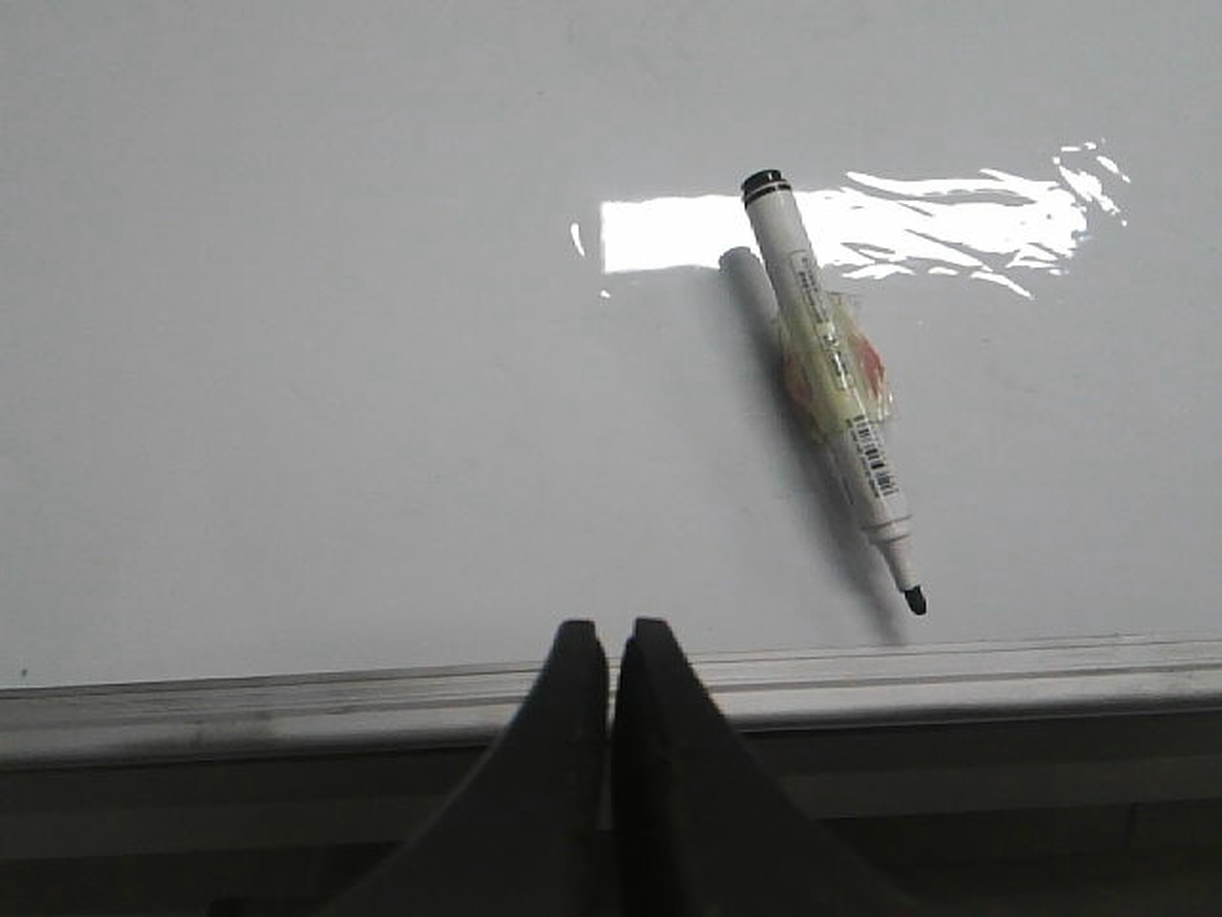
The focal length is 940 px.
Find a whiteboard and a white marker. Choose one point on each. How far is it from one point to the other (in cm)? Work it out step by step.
Whiteboard: pixel (388, 373), depth: about 29.5 cm
White marker: pixel (850, 434), depth: about 27.4 cm
Gap in the image plane: about 14.1 cm
Depth gap = 29.5 - 27.4 = 2.1 cm
Distance = sqrt(gap in the image plane^2 + depth gap^2) = sqrt(14.1^2 + 2.1^2) = 14.3 cm
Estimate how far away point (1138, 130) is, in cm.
33.8
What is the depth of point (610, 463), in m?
0.290
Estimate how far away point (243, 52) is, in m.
0.328
